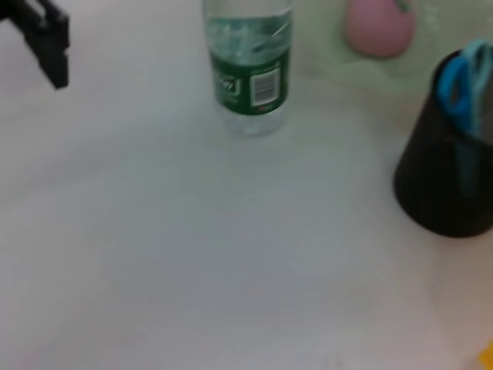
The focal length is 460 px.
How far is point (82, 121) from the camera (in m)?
0.397
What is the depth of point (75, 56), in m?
0.440
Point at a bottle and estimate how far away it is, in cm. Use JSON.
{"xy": [249, 32], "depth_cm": 30.1}
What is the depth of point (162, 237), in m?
0.335
